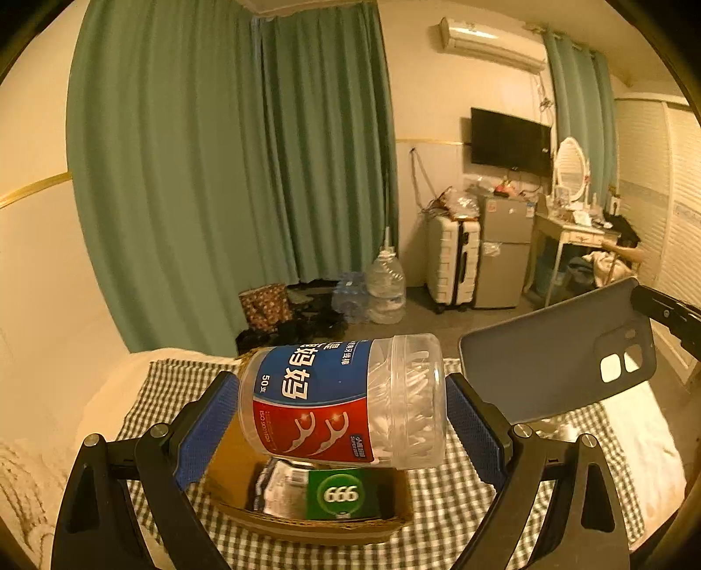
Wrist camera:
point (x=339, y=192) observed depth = 189.2 cm
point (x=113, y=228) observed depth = 60.2 cm
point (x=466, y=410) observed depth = 8.5 cm
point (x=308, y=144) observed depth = 172.4 cm
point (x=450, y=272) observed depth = 161.9 cm
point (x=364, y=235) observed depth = 202.8 cm
